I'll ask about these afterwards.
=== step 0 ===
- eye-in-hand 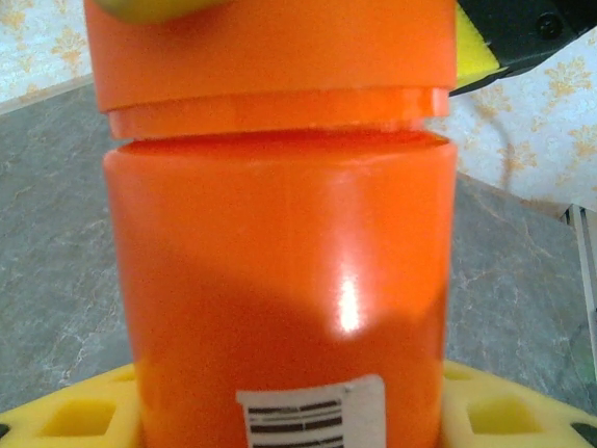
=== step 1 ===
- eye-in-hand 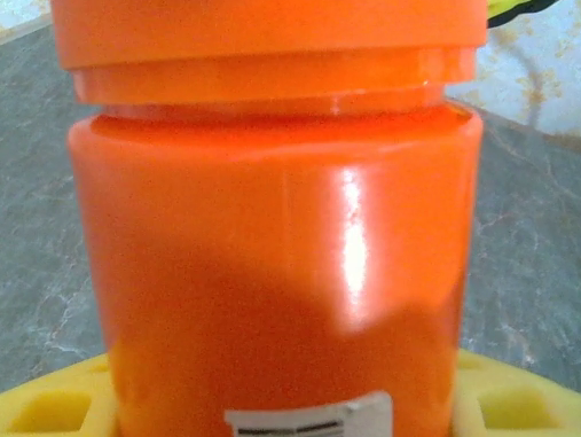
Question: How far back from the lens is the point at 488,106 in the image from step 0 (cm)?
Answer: 59.6 cm

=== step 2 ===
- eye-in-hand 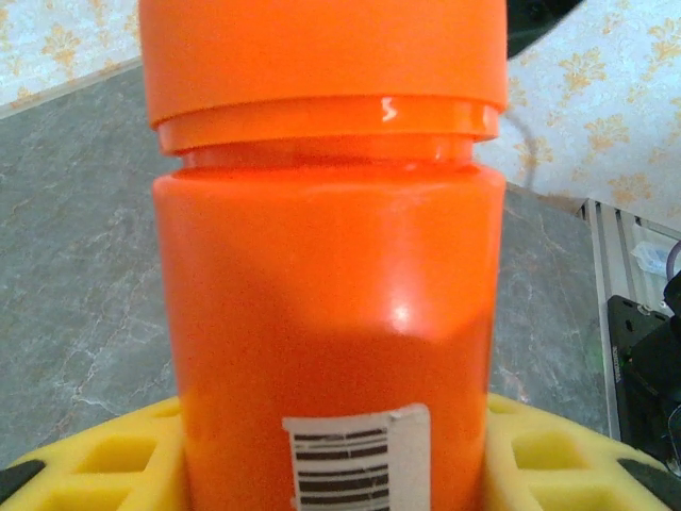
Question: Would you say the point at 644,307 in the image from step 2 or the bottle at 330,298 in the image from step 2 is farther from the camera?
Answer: the point at 644,307 in the image from step 2

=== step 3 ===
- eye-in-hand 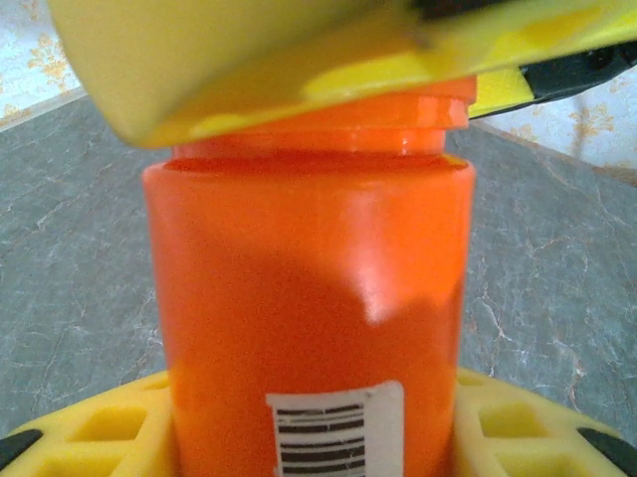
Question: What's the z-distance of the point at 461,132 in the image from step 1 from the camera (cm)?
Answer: 5.1 cm

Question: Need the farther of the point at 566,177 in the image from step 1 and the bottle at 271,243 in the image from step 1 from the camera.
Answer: the point at 566,177 in the image from step 1

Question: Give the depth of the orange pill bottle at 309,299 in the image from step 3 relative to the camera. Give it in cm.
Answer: 4.7 cm

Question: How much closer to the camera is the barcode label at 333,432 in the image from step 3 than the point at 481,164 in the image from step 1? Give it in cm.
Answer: 46.4 cm

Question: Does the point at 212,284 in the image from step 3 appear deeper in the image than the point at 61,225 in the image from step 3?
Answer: no

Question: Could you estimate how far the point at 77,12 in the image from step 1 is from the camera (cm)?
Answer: 4.8 cm

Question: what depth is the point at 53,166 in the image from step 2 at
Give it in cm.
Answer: 44.1 cm

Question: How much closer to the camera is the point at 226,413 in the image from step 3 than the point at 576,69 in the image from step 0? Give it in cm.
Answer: 47.4 cm

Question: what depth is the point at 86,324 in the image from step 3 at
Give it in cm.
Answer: 29.9 cm

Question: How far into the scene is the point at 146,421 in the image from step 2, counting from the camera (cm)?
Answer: 7.1 cm

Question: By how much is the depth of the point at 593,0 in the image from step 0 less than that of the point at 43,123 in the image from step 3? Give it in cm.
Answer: 36.9 cm

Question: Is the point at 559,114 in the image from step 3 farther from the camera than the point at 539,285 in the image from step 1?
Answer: yes

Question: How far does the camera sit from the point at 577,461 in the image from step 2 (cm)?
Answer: 6.2 cm

